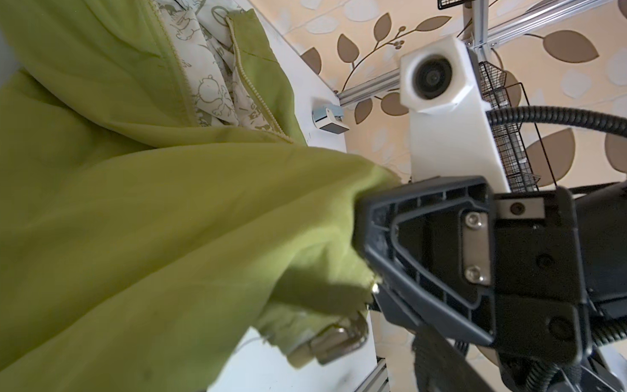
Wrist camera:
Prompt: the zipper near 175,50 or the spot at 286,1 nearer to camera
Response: Of the zipper near 175,50 and the spot at 286,1, the shallower in depth is the zipper near 175,50.

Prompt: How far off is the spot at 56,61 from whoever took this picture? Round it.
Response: Seen from the camera, the spot at 56,61 lies at a depth of 23 centimeters.

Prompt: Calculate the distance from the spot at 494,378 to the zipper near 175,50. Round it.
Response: The distance separating the spot at 494,378 and the zipper near 175,50 is roughly 77 centimeters.

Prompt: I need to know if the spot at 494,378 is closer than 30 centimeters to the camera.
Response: No

